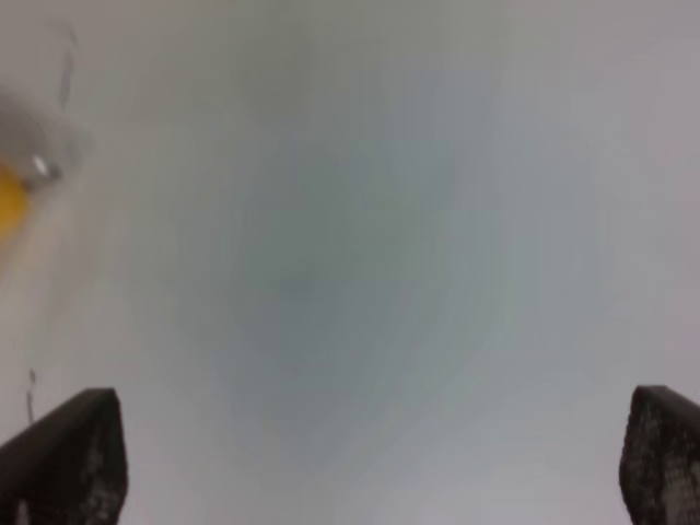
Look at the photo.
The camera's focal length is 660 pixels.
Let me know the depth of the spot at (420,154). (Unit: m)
Approximately 0.359 m.
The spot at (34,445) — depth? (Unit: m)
About 0.095 m.
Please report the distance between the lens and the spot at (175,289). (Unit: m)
0.354 m or so.
